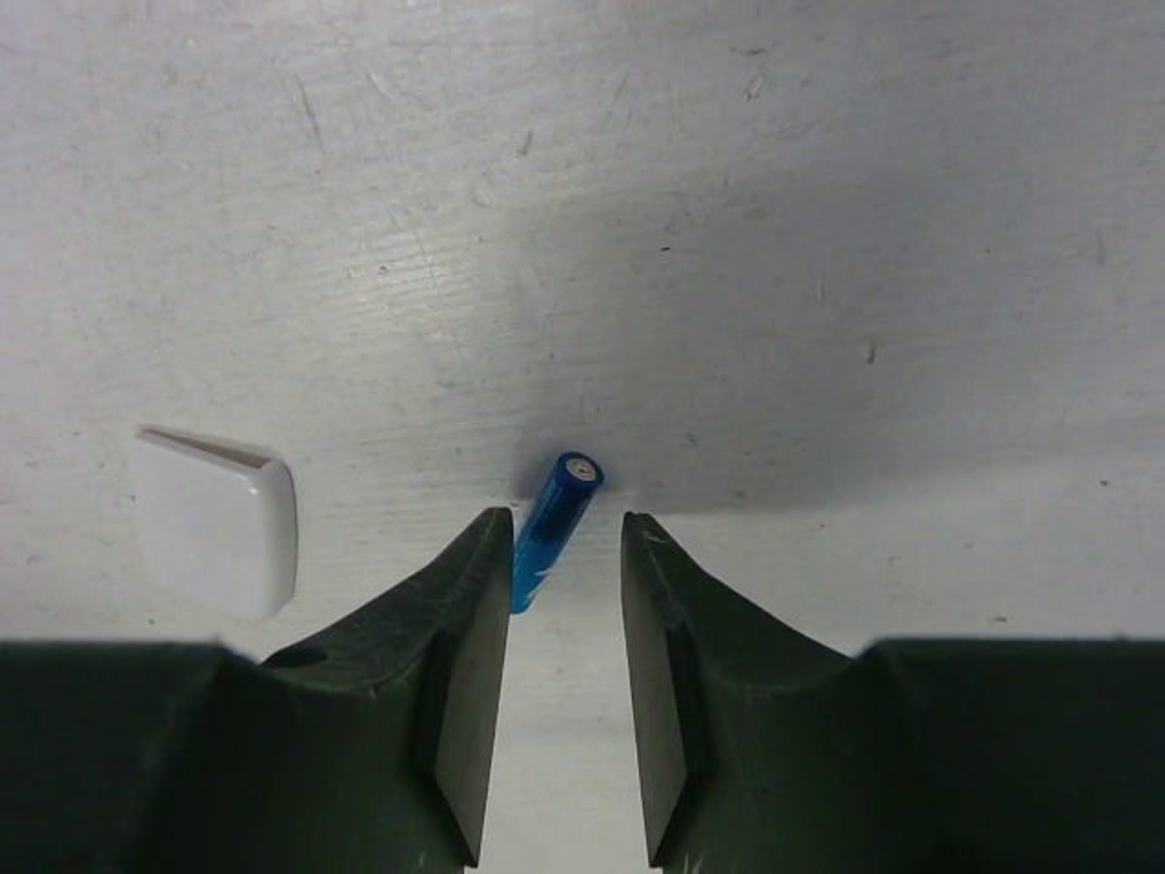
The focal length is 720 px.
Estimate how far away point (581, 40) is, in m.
0.107
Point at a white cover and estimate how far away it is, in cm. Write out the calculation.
Position in the image: (217, 519)
Edge pixels: (135, 510), (296, 541)
Size in the image = √((296 - 135)² + (541 - 510)²) = 164 px
Physical size ≈ 3.8 cm
Depth = focal length × physical size / size in the image = 720 × 3.8 / 164 = 16.7 cm
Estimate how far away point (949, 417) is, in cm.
13.7
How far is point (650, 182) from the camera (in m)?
0.118
